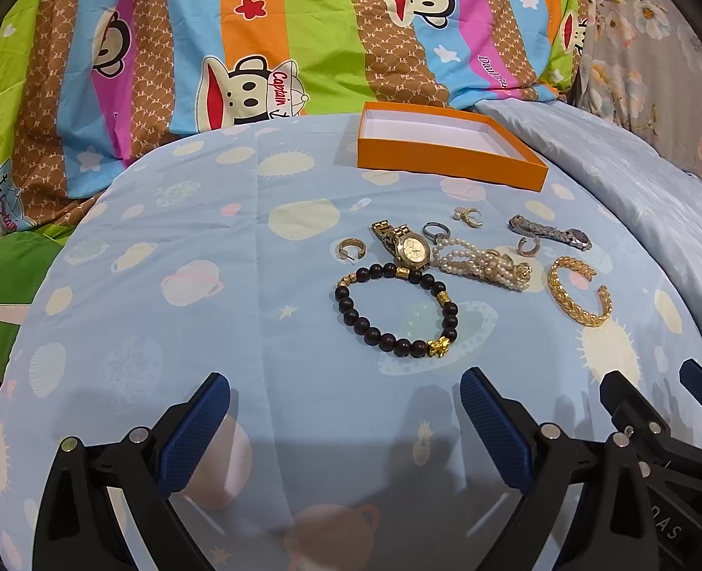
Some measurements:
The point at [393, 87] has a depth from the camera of forty-six centimetres.
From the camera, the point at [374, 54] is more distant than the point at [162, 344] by thirty-one centimetres.
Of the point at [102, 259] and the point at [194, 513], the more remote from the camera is the point at [102, 259].
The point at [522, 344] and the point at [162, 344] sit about twenty centimetres from each other.
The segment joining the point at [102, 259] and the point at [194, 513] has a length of twenty-two centimetres.
